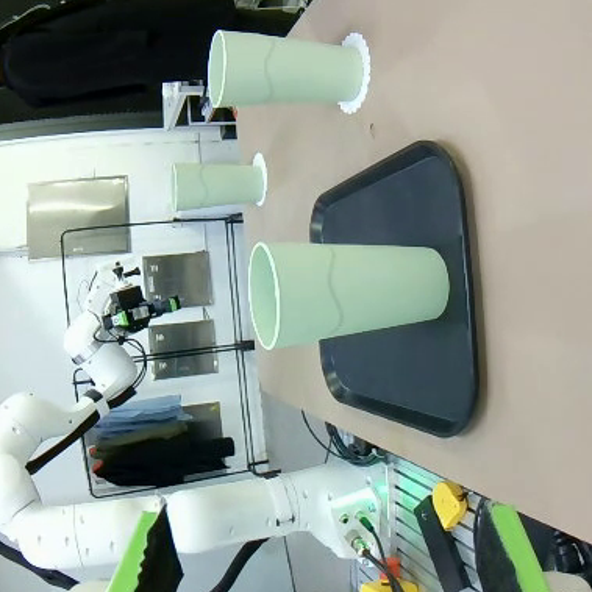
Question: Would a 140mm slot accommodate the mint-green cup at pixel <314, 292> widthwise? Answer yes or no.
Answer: Yes

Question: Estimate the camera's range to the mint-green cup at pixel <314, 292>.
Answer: Somewhere near 42.7cm.

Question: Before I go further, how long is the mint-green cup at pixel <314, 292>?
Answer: around 17.2cm

